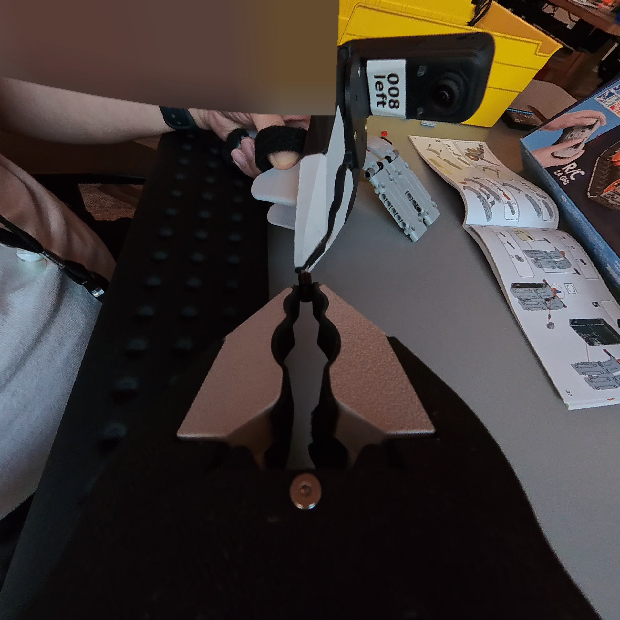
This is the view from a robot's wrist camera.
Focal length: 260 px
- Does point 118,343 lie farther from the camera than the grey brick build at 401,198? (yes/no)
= no
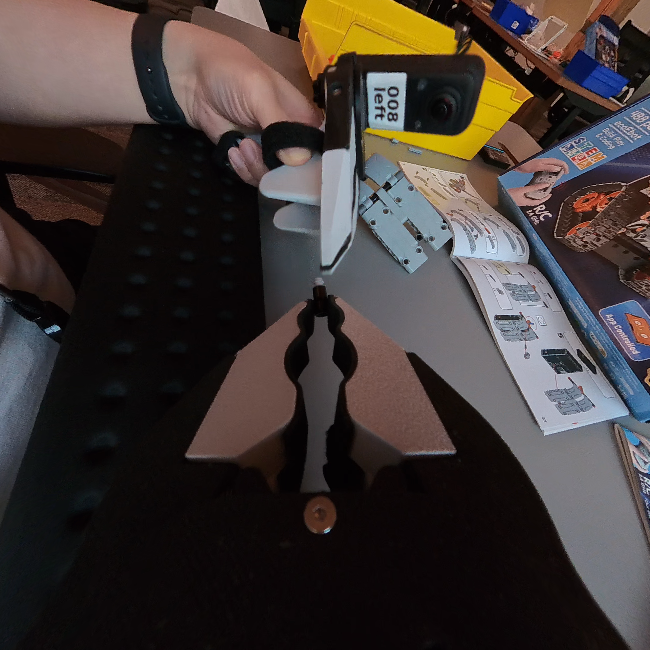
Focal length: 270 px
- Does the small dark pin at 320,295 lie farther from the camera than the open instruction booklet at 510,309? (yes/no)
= no
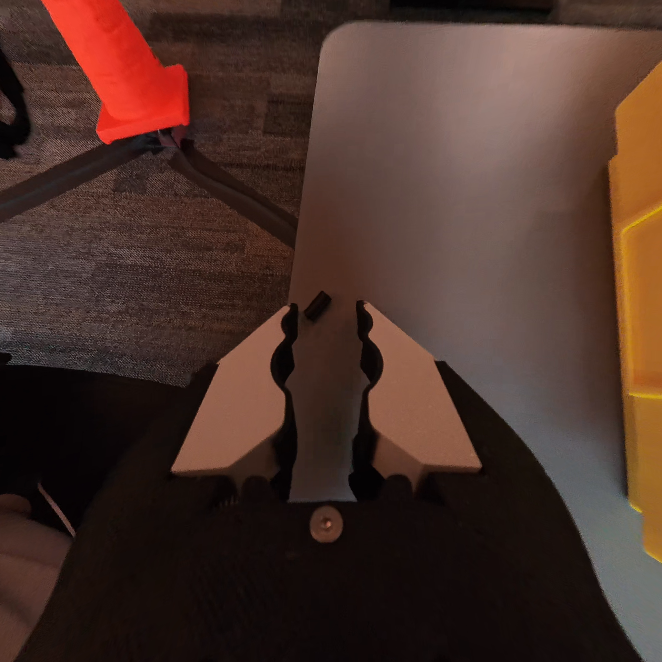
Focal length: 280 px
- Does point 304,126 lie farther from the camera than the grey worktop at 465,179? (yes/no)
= yes
